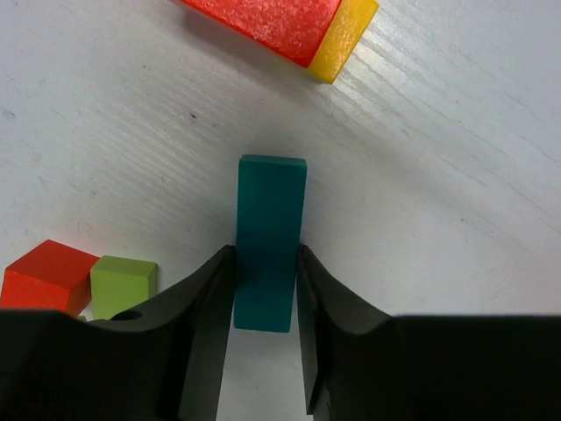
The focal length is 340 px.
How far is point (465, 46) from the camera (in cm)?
12.1
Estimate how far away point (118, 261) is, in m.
0.15
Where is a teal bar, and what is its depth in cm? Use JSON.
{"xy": [272, 181], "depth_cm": 12.8}
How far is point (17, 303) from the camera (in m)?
0.13
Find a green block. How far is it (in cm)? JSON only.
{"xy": [124, 282], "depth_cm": 14.2}
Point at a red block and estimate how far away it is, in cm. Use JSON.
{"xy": [49, 278], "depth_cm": 13.0}
